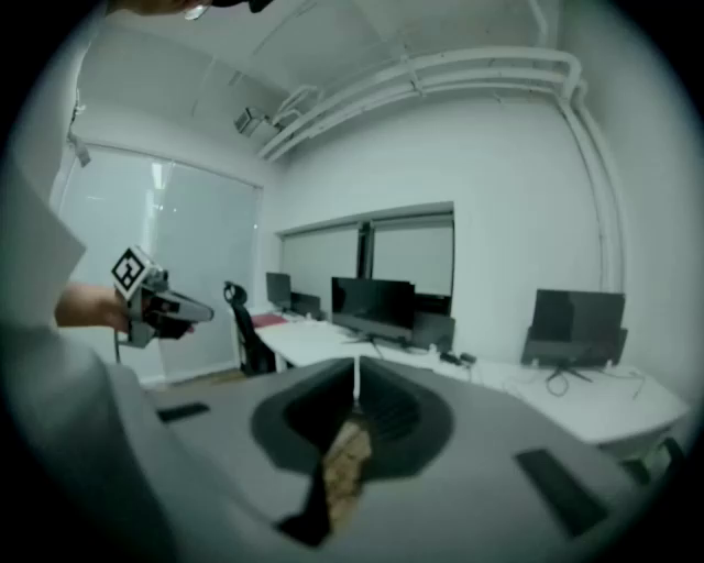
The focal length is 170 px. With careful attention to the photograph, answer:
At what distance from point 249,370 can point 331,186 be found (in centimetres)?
188.1

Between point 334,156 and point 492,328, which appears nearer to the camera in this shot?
point 492,328

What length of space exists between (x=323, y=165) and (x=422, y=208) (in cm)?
131.3

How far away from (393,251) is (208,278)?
2051 millimetres

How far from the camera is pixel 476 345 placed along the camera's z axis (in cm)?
87.8

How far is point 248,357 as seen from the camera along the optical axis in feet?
3.657

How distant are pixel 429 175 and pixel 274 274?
176.2 centimetres

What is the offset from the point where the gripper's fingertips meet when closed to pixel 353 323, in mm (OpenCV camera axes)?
(-10, 255, 998)

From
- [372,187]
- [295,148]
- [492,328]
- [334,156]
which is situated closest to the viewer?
[492,328]

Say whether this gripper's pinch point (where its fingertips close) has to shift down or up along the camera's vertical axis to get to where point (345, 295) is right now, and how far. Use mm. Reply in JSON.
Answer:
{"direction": "down", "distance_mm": 60}

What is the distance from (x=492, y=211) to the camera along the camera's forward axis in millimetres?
836

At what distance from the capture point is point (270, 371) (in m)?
1.104

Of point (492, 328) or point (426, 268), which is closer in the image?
point (492, 328)

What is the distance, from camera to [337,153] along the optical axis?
5.232ft

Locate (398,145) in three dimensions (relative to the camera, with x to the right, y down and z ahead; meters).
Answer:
(0.368, -1.155, 1.184)

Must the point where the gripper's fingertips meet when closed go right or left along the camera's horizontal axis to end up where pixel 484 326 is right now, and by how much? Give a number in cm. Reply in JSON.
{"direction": "right", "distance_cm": 80.6}

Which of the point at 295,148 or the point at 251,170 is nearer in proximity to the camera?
the point at 251,170

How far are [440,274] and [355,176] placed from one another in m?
1.170

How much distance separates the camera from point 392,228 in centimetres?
141.9

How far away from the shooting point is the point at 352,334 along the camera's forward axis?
1252 millimetres

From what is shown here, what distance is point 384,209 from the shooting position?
4.159 feet

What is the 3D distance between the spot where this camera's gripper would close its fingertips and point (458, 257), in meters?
1.094

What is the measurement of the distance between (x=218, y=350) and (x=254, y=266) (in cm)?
117.8

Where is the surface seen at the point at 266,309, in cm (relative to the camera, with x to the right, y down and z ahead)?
(-111.1, 38.2, 189.3)

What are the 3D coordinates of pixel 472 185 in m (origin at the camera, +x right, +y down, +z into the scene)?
(0.784, -0.632, 0.895)

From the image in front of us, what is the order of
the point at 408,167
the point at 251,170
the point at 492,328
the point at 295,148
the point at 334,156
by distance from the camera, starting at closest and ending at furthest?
the point at 492,328
the point at 408,167
the point at 334,156
the point at 251,170
the point at 295,148

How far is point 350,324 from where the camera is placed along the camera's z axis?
44.23 inches
